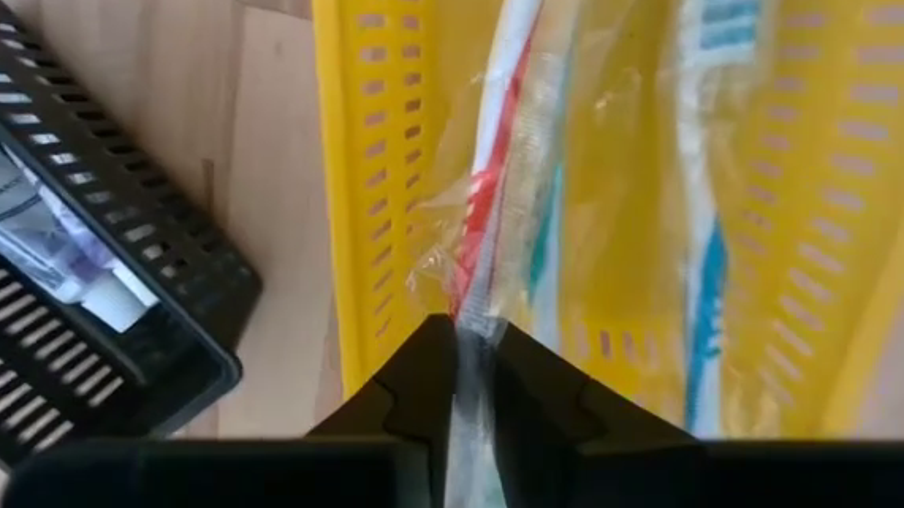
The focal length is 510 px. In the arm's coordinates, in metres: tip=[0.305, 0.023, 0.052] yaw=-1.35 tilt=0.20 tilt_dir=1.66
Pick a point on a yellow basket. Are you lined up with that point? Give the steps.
Yellow basket: at (822, 230)
Going straight down, the gripper lands at: (489, 256)
Error right in the picture ≈ 0.075 m
Error up in the picture ≈ 0.021 m
Picture right, in the arm's axes = (cos(yaw), sin(yaw)) = (cos(-1.35), sin(-1.35)) = (0.219, -0.976)
Picture up, in the arm's axes = (-sin(yaw), cos(yaw)) = (0.976, 0.219)
Move = error right · picture right + error up · picture up = 0.075 · (0.219, -0.976) + 0.021 · (0.976, 0.219) = (0.037, -0.069) m
Target = tip + move = (0.305, 0.023) + (0.037, -0.069) = (0.342, -0.046) m
Distance to move = √(0.037² + (-0.069)²) = 0.078 m
Lined up (within 0.02 m)? 0.078 ≥ 0.02, so no
